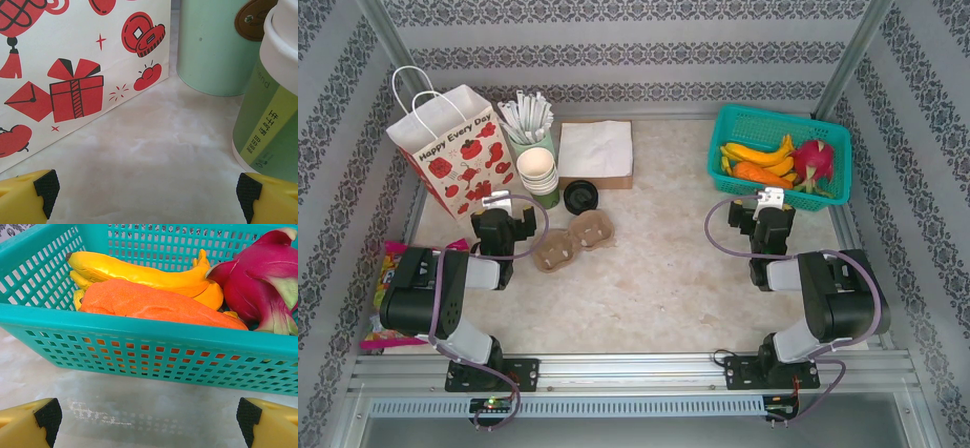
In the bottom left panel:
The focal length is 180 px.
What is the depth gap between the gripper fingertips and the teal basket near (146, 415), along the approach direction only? 5.3 cm or so.
